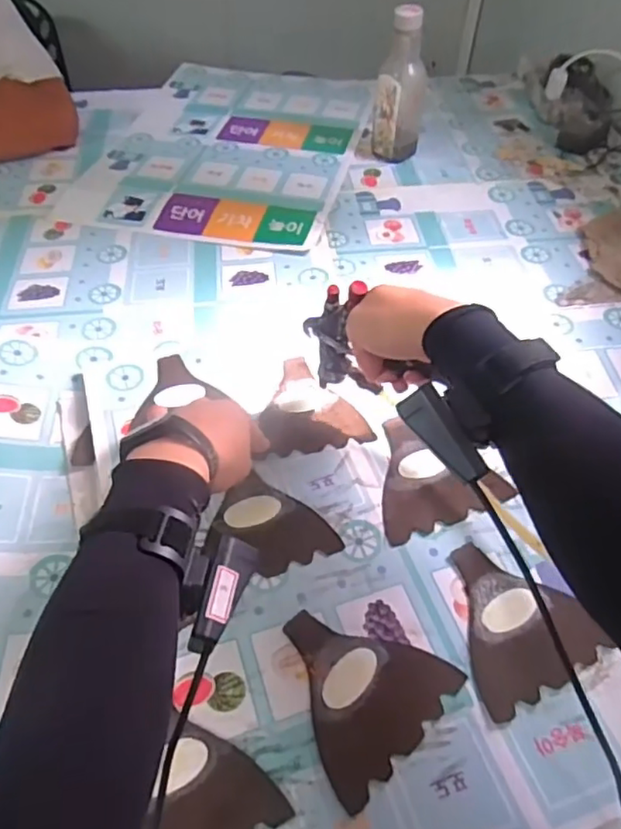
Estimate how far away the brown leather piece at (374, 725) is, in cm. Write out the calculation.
Opposite edges: (461, 671), (347, 813)
Physical size ~ 13.4 cm
Size in the image = sqrt((461 - 347)**2 + (813 - 671)**2) = 182 px
Focal length ~ 620 px
Depth = focal length * physical size / size in the image = 620 * 13.4 / 182 = 45.6 cm
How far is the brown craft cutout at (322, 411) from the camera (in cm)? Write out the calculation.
Opposite edges: (286, 360), (371, 441)
Physical size ~ 11.8 cm
Size in the image = sqrt((371 - 286)**2 + (441 - 360)**2) = 117 px
Depth = focal length * physical size / size in the image = 620 * 11.8 / 117 = 62.5 cm
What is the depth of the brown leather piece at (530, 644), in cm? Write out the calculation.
Opposite edges: (465, 544), (560, 688)
Physical size ~ 13.5 cm
Size in the image = sqrt((560 - 465)**2 + (688 - 544)**2) = 173 px
Depth = focal length * physical size / size in the image = 620 * 13.5 / 173 = 48.4 cm
